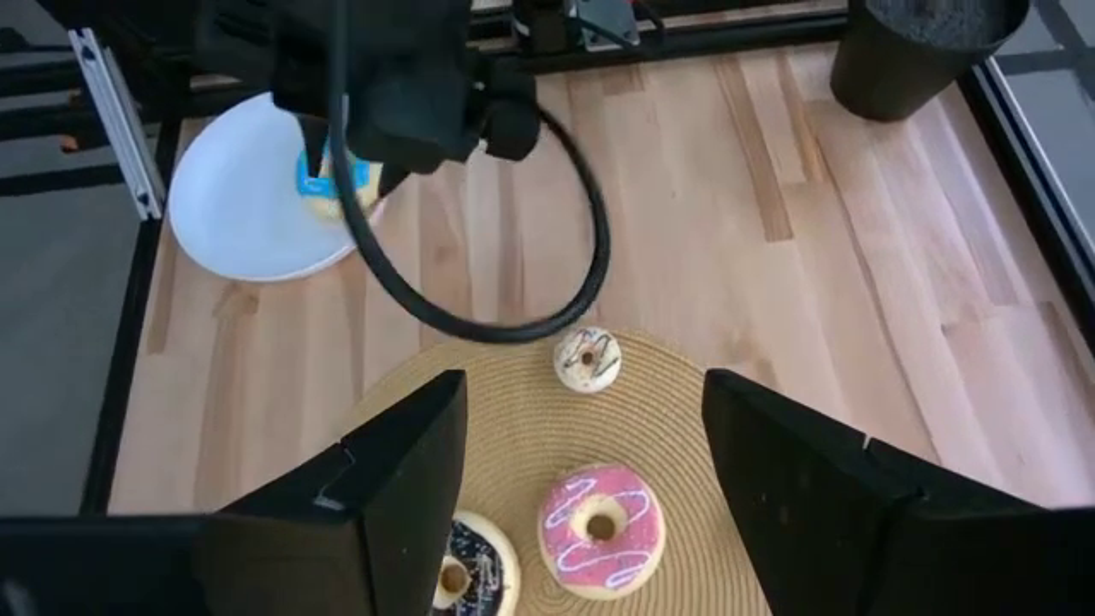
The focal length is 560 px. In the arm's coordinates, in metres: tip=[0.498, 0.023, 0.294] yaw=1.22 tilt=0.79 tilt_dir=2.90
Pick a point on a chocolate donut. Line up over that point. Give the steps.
Chocolate donut: at (457, 574)
Going straight down, the gripper lands at: (610, 509)
Error right in the picture ≈ -0.097 m
Error up in the picture ≈ -0.038 m
Picture right, in the arm's axes = (cos(yaw), sin(yaw)) = (cos(1.22), sin(1.22)) = (0.344, 0.939)
Picture up, in the arm's axes = (-sin(yaw), cos(yaw)) = (-0.939, 0.344)
Move = error right × picture right + error up × picture up = -0.097 × (0.344, 0.939) + (-0.038) × (-0.939, 0.344) = (0.002, -0.104) m
Goal = tip + move = (0.498, 0.023) + (0.002, -0.104) = (0.500, -0.081) m
Distance to move = √(0.002² + (-0.104)²) = 0.104 m
Lined up already (within 0.02 m)? 0.104 ≥ 0.02, so no
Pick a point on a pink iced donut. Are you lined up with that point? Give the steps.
Pink iced donut: at (597, 526)
Going straight down, the gripper lands at: (610, 509)
Error right in the picture ≈ -0.008 m
Error up in the picture ≈ -0.009 m
Picture right, in the arm's axes = (cos(yaw), sin(yaw)) = (cos(1.22), sin(1.22)) = (0.344, 0.939)
Picture up, in the arm's axes = (-sin(yaw), cos(yaw)) = (-0.939, 0.344)
Move = error right × picture right + error up × picture up = -0.008 × (0.344, 0.939) + (-0.009) × (-0.939, 0.344) = (0.006, -0.011) m
Goal = tip + move = (0.498, 0.023) + (0.006, -0.011) = (0.504, 0.012) m
Distance to move = √(0.006² + (-0.011)²) = 0.013 m
Lined up (within 0.02 m)? 0.013 < 0.02, so yes
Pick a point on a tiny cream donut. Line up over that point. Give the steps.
Tiny cream donut: at (587, 358)
Going straight down, the gripper lands at: (610, 509)
Error right in the picture ≈ -0.011 m
Error up in the picture ≈ 0.106 m
Picture right, in the arm's axes = (cos(yaw), sin(yaw)) = (cos(1.22), sin(1.22)) = (0.344, 0.939)
Picture up, in the arm's axes = (-sin(yaw), cos(yaw)) = (-0.939, 0.344)
Move = error right × picture right + error up × picture up = -0.011 × (0.344, 0.939) + 0.106 × (-0.939, 0.344) = (-0.103, 0.026) m
Goal = tip + move = (0.498, 0.023) + (-0.103, 0.026) = (0.395, 0.049) m
Distance to move = √((-0.103)² + 0.026²) = 0.106 m
Lined up already (within 0.02 m)? 0.106 ≥ 0.02, so no
